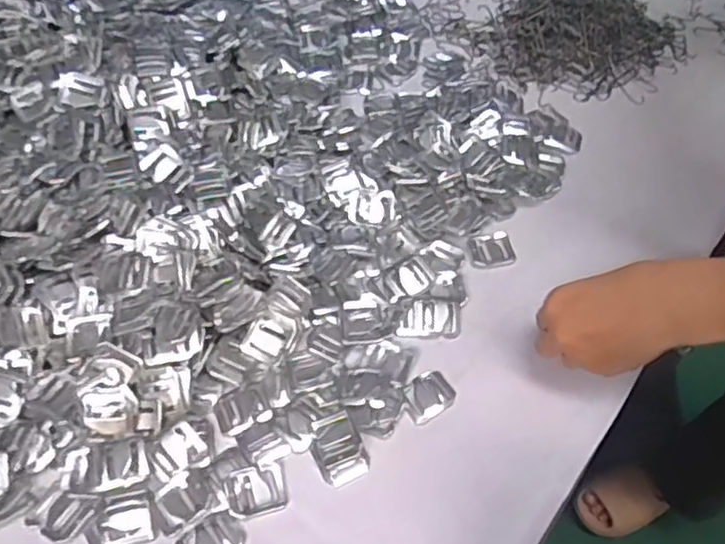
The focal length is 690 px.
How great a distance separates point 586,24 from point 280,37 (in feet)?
0.963

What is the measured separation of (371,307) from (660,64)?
1.311 feet

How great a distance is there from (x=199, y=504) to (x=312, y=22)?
473mm

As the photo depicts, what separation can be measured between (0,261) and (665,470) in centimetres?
99.9

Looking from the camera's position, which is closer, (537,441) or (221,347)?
(537,441)

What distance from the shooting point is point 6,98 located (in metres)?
0.573

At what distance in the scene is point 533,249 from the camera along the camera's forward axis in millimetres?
535

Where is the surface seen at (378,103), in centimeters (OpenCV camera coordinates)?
(1.8, -15.2, 63.7)

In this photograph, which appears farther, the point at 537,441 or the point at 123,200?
the point at 123,200

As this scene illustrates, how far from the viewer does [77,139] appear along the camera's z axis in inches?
21.34

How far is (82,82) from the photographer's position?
0.567 meters

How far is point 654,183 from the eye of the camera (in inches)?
22.30

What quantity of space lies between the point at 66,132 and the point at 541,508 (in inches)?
17.03

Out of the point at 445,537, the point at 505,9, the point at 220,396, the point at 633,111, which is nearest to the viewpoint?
the point at 445,537

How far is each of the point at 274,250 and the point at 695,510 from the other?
921mm

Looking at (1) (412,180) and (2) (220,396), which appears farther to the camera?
(1) (412,180)

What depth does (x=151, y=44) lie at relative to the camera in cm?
60.9

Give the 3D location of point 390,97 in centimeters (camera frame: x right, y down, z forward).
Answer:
(2.9, -15.9, 64.1)

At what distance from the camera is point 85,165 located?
21.04 inches

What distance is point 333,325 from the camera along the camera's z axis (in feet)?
1.623

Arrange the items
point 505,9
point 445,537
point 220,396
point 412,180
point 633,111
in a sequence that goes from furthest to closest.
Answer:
point 505,9
point 633,111
point 412,180
point 220,396
point 445,537

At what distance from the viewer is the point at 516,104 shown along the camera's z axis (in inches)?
24.63

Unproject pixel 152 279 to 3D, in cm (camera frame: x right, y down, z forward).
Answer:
(-13.4, 0.6, 48.0)
